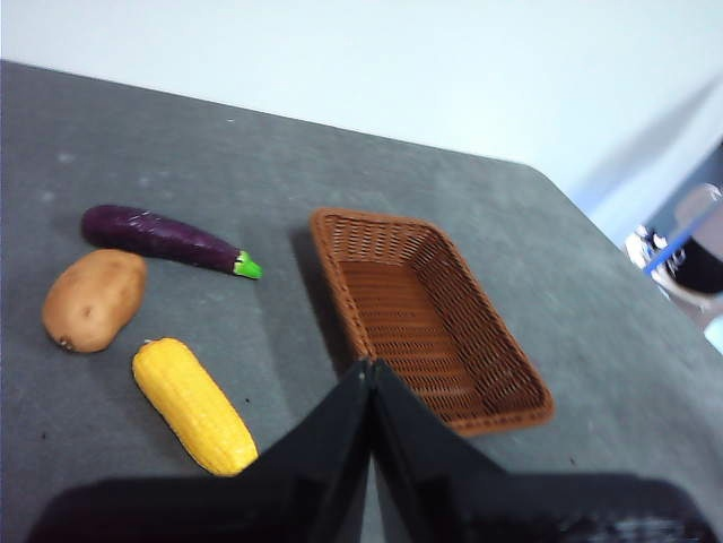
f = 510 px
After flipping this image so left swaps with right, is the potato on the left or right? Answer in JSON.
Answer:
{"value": "right"}
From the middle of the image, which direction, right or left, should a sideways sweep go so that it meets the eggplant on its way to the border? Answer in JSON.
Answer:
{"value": "left"}
